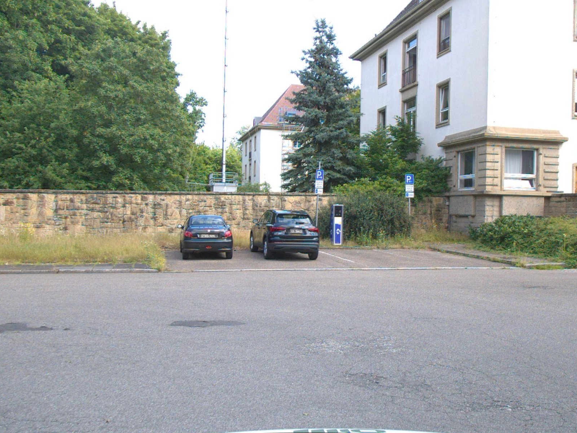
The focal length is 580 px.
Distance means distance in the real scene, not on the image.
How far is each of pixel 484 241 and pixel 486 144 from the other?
480 cm

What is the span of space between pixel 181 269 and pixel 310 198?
478 inches

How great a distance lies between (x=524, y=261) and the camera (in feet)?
61.3

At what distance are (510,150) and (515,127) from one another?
1169mm

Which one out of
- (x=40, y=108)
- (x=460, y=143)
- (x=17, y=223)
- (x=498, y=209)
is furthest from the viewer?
(x=40, y=108)

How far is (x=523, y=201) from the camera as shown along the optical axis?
26.3 meters

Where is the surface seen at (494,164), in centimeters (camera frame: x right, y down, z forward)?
(935, -224, 2612)

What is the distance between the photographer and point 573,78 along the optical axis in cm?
2701

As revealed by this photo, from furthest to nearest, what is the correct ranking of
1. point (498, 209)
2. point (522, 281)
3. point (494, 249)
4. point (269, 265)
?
point (498, 209) > point (494, 249) > point (269, 265) > point (522, 281)

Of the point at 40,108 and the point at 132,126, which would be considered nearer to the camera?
the point at 40,108

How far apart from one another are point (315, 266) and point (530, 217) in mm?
10832

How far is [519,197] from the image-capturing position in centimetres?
2618

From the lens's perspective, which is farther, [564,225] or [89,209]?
[89,209]

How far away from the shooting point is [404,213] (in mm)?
25803

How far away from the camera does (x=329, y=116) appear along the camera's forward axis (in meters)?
30.3

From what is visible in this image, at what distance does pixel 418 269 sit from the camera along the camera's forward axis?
16.3 m

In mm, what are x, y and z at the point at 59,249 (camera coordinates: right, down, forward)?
(-6783, 942, 17544)

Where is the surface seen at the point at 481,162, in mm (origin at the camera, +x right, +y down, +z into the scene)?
(8897, -2342, 26496)

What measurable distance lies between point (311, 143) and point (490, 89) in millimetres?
9129

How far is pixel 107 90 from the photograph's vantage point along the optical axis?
35.0 metres

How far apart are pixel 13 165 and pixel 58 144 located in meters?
3.59

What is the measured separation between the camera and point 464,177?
28904 millimetres

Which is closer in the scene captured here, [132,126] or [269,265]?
[269,265]
